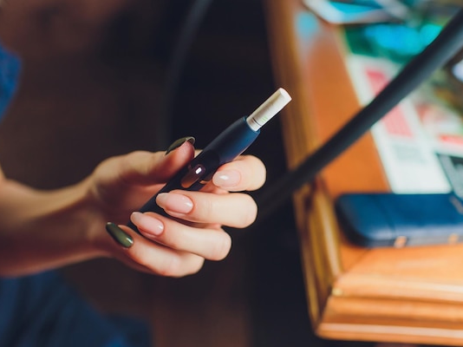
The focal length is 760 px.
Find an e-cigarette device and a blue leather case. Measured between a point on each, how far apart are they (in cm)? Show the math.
E-cigarette device: pixel (221, 150), depth ≈ 42.0 cm
Blue leather case: pixel (407, 219), depth ≈ 51.5 cm
Difference in the image plane ≈ 12.8 cm
Depth difference = 51.5 - 42.0 = 9.5 cm
Distance = √(difference in the image plane² + depth difference²) = √(12.8² + 9.5²) = 15.9 cm
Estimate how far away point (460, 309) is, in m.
0.507
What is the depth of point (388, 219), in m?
0.511
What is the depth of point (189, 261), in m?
0.500
